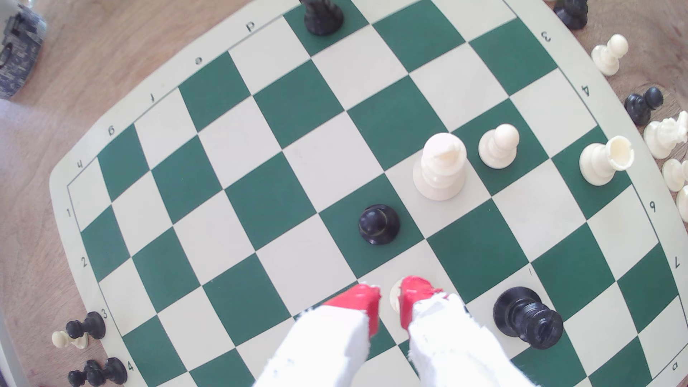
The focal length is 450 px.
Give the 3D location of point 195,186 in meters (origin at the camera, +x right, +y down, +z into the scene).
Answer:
(-0.090, -0.009, 0.224)

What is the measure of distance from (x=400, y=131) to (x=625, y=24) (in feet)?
0.53

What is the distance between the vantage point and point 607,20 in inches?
7.96

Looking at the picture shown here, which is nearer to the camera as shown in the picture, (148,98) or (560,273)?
(560,273)

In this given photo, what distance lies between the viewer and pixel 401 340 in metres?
0.20

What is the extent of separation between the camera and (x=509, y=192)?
0.20 m

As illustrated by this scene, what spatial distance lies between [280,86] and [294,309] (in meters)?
0.12

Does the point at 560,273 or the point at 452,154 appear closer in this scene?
the point at 452,154

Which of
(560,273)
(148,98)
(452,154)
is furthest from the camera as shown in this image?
(148,98)

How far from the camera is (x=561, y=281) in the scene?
0.19 metres

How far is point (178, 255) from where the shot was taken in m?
0.22

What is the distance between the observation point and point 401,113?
21.3cm

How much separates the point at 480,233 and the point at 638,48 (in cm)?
15.5

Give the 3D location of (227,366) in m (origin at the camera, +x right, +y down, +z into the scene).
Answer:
(-0.071, 0.087, 0.211)

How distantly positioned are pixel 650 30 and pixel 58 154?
1.365 ft

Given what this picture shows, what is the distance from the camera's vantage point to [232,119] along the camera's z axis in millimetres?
226

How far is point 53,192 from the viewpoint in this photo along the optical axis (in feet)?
0.80

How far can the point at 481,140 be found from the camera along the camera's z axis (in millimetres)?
201

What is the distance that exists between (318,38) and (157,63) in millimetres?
108

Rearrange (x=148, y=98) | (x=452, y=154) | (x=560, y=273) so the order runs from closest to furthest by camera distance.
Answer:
(x=452, y=154) < (x=560, y=273) < (x=148, y=98)

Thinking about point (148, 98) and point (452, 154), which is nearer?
point (452, 154)

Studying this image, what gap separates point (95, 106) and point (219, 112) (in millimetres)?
109

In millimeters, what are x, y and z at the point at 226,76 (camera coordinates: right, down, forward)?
(-76, -71, 230)
